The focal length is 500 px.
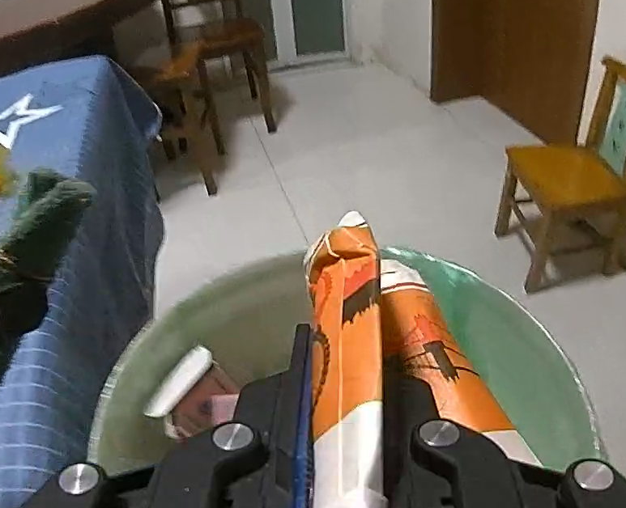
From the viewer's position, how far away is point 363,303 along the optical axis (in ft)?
0.347

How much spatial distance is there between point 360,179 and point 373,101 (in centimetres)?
60.7

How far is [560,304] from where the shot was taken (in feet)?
3.515

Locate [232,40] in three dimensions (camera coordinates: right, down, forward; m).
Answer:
(-0.301, -0.772, 1.681)

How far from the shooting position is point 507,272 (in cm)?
118.8

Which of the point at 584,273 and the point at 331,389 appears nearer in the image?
the point at 331,389

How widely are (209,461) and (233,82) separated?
2.320m

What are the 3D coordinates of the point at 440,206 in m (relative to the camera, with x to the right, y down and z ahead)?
(0.373, -0.136, 1.423)

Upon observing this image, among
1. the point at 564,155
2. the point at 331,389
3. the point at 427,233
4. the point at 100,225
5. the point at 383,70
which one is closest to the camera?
the point at 331,389

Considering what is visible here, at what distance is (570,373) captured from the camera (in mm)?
201

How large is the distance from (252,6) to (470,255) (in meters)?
1.615

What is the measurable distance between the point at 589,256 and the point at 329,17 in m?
1.720

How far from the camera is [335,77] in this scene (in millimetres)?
2260

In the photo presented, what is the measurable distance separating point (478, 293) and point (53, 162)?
0.361 m

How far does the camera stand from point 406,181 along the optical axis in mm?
1541

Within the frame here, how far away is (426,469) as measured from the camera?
7.7 cm

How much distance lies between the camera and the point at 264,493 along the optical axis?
0.073m

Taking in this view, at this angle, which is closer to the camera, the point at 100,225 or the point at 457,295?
the point at 457,295

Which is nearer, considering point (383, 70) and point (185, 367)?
point (185, 367)

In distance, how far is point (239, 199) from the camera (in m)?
1.553

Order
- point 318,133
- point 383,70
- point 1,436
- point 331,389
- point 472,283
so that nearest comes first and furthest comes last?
point 331,389 < point 1,436 < point 472,283 < point 318,133 < point 383,70

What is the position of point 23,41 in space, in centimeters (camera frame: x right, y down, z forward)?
(-65.9, -46.3, 91.2)

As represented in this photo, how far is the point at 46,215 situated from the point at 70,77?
20.96 inches
